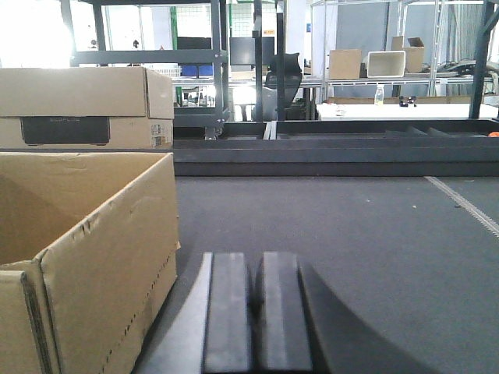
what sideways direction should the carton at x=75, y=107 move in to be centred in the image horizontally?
Right
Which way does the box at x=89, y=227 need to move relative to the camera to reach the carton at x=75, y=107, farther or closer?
Farther
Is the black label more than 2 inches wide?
Yes
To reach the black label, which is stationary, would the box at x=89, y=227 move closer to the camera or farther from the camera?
Farther
